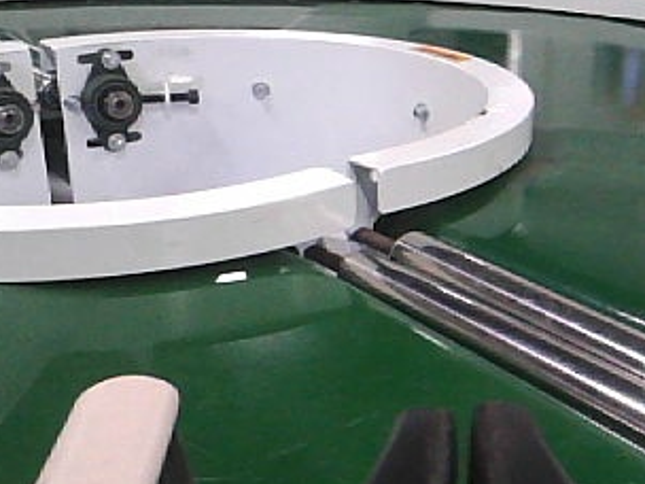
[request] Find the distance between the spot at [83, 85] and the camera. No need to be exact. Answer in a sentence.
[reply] Looking through the camera, the spot at [83, 85] is about 1116 mm away.
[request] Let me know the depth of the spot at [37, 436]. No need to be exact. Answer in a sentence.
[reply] In camera coordinates, the spot at [37, 436] has a depth of 476 mm.
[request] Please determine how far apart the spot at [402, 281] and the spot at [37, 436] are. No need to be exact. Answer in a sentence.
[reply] The actual distance between the spot at [402, 281] and the spot at [37, 436] is close to 234 mm.
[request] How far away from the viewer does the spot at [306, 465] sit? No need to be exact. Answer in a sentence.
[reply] Measured from the camera, the spot at [306, 465] is 443 mm away.
